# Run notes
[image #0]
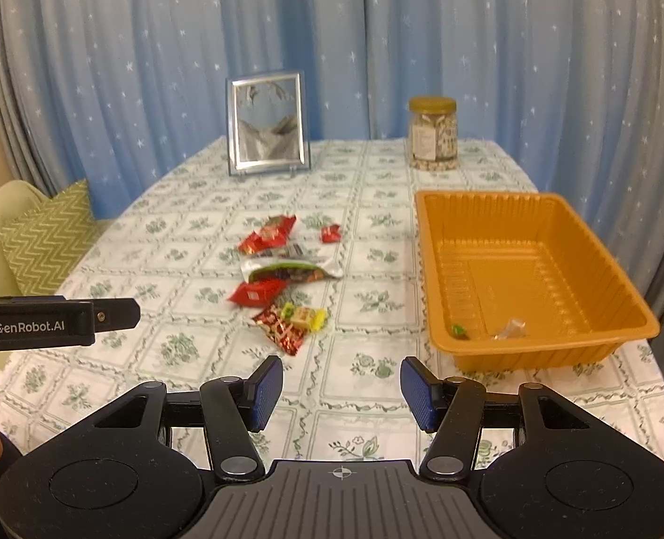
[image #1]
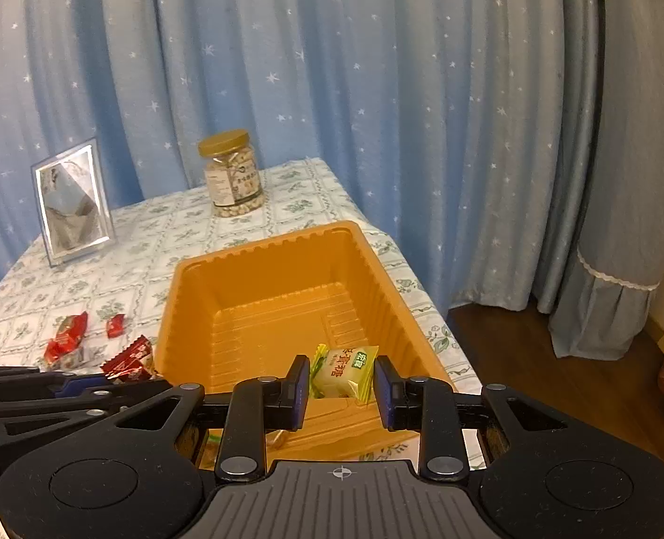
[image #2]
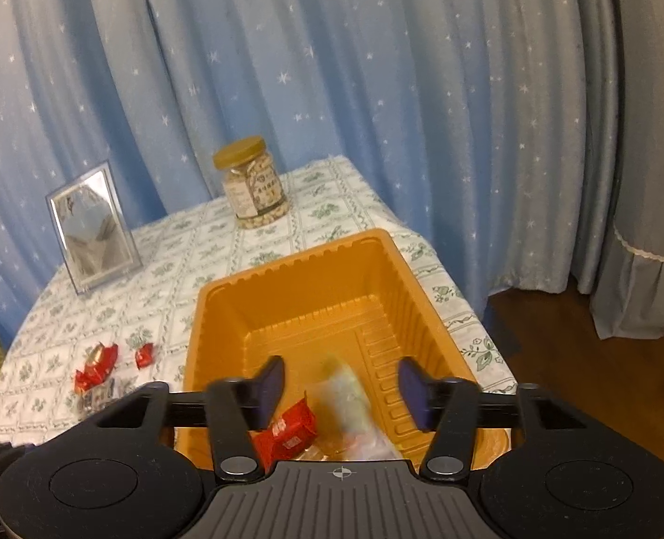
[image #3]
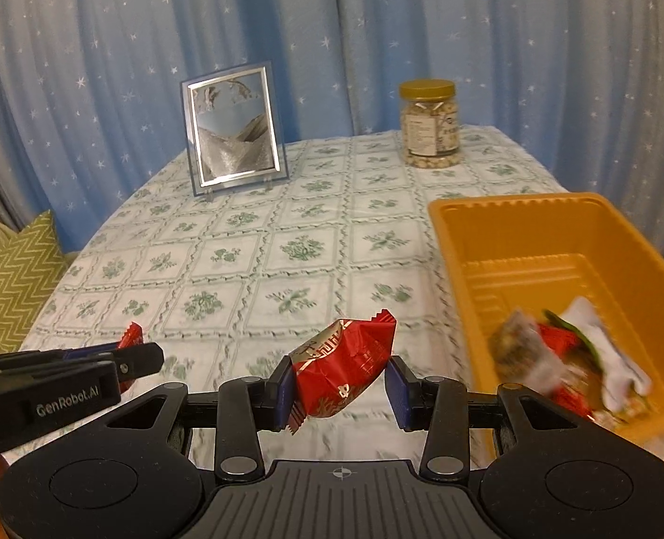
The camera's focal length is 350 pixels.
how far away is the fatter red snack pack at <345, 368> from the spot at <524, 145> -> 934 millimeters
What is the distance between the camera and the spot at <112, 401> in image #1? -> 118 millimeters
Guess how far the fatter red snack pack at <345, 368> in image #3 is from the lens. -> 130 millimeters
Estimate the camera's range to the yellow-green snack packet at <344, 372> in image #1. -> 133 millimeters
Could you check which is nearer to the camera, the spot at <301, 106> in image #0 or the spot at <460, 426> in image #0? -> the spot at <460, 426> in image #0
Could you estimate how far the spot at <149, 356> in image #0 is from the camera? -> 335 millimeters
